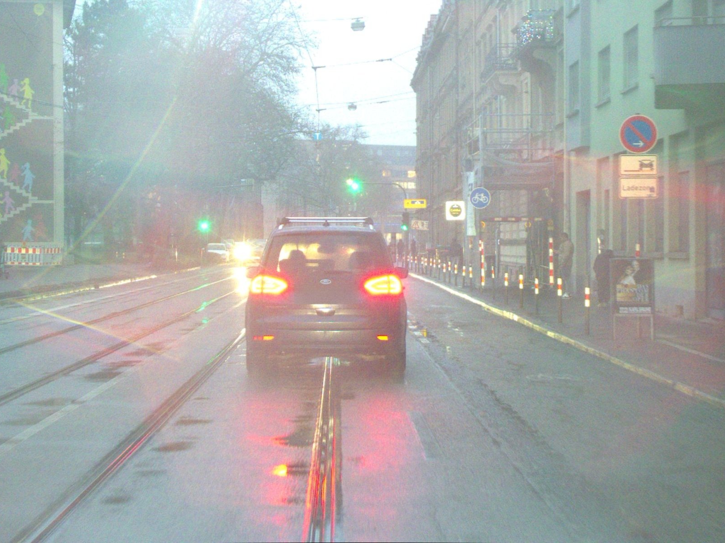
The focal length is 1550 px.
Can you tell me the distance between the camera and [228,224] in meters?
16.6

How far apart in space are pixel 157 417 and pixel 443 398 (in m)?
3.40

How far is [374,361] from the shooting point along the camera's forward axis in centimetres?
1680

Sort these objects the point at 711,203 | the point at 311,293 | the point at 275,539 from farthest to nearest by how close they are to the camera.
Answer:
the point at 711,203, the point at 311,293, the point at 275,539

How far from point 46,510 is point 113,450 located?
2.62 meters

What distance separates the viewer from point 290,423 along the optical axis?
655 inches

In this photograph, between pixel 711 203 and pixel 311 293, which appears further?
pixel 711 203

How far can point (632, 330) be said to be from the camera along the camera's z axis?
79.1 feet

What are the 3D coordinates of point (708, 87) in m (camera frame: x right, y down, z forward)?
(5.29, -2.80, 23.81)

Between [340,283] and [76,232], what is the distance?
63.5 metres

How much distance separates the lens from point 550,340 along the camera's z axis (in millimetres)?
24361

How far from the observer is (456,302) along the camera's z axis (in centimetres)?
1667

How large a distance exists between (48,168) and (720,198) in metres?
54.6

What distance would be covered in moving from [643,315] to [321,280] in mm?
8544

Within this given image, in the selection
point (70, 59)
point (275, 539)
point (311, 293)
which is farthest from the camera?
point (70, 59)

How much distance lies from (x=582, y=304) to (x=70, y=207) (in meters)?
57.2

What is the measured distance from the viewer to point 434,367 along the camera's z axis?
16.7 metres

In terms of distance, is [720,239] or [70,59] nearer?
[720,239]

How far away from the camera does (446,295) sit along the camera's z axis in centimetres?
1672

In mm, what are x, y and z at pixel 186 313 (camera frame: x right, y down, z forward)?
(-1885, 446, 16662)

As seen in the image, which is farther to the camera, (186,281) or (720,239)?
(720,239)

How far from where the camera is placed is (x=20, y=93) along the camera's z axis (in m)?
77.8

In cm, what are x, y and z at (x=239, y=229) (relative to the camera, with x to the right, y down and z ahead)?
(-132, -45, 1664)
